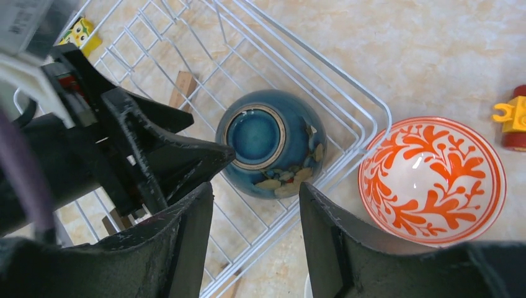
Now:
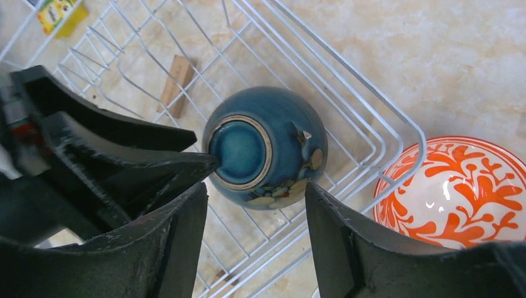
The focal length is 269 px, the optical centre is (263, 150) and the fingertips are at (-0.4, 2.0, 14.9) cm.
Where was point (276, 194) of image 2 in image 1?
[283, 178]
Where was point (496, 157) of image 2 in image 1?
[458, 133]
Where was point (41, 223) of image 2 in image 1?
[79, 178]
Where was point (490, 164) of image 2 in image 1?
[455, 141]
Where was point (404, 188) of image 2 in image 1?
[386, 170]
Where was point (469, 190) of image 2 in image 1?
[443, 168]
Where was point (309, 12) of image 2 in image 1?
[294, 28]
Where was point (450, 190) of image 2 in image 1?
[427, 170]
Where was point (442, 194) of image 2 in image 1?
[420, 173]
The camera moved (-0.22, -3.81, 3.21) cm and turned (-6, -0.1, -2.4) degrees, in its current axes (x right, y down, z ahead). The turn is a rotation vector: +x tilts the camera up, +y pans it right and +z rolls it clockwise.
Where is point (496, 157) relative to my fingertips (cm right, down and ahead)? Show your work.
In image 1: (458, 133)
Lens distortion: small
With the camera's turn undone = (458, 133) rotated by (6, 0.1, 2.4) degrees = (462, 113)
Disparity in y = 113 - 157 = -44 px
Pixels from centre = 113 - 150 = -37 px
Depth = (focal length * move down - pixels from centre * move ahead) / disparity = (269 * (-3.81) - (-37) * 3.21) / (-44) = (-1024.89 - (-118.77)) / (-44) = -906.12 / (-44) = 20.6 cm
Right of the camera ~ 18.2 cm
Down from the camera ~ 0.5 cm
Offset = (right, down, depth) - fingertips = (18.2, 0.5, 20.6) - (-0.4, 2.0, 14.9) = (18.6, -1.5, 5.7) cm
Between the fingers? no
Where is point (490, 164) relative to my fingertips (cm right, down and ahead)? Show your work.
In image 1: (455, 141)
Lens distortion: small
With the camera's turn undone = (455, 141) rotated by (6, 0.1, 2.4) degrees = (458, 121)
Disparity in y = 121 - 164 = -43 px
Pixels from centre = 121 - 150 = -29 px
Depth = (focal length * move down - pixels from centre * move ahead) / disparity = (269 * (-3.81) - (-29) * 3.21) / (-43) = (-1024.89 - (-93.09)) / (-43) = -931.8 / (-43) = 21.7 cm
Right of the camera ~ 18.7 cm
Down from the camera ~ 1.1 cm
Offset = (right, down, depth) - fingertips = (18.7, 1.1, 21.7) - (-0.4, 2.0, 14.9) = (19.1, -0.9, 6.8) cm
Between the fingers? no
